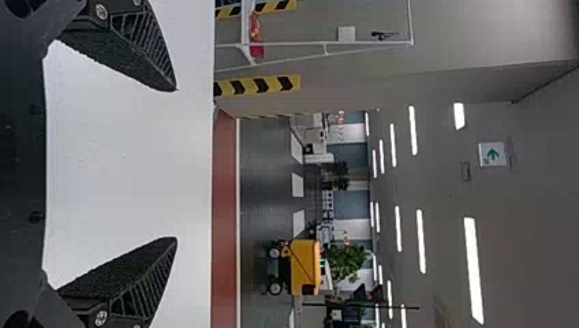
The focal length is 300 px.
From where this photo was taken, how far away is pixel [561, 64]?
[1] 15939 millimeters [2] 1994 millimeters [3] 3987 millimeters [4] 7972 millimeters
2
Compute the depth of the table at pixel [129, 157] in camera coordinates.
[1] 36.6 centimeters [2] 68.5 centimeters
1
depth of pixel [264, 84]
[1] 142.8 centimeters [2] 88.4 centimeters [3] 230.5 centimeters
3
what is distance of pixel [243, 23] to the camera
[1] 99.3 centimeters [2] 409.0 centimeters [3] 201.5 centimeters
3
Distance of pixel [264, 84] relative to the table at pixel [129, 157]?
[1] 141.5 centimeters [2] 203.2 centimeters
2
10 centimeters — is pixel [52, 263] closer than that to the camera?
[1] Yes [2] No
2
